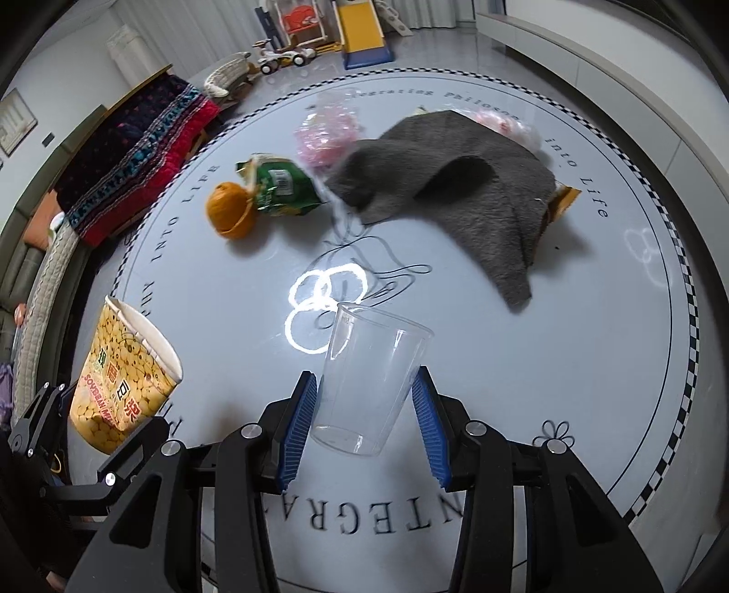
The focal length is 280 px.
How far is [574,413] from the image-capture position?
5.41 inches

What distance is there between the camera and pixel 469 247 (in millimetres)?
191

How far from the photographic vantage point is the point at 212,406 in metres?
0.198

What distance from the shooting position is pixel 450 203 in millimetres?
190

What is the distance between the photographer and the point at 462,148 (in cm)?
17.9

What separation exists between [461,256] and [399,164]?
0.086 meters

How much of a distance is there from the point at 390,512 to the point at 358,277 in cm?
17.1

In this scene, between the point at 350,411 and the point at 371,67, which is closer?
the point at 350,411

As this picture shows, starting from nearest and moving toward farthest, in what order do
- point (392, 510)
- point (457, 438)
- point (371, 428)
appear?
point (457, 438) → point (371, 428) → point (392, 510)

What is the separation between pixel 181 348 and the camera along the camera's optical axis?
230mm

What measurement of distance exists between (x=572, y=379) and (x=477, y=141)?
0.622ft

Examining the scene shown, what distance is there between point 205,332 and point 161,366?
0.126 m

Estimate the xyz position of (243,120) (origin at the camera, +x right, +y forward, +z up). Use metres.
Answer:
(-0.243, 0.431, 0.374)

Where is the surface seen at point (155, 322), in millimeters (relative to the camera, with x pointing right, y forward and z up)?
(-239, 255, -17)

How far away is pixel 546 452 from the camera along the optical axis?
6.0 cm

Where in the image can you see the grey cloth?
[474,195]

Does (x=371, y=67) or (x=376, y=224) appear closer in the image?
(x=376, y=224)

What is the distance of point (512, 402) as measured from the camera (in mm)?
153

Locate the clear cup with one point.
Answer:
[364,383]
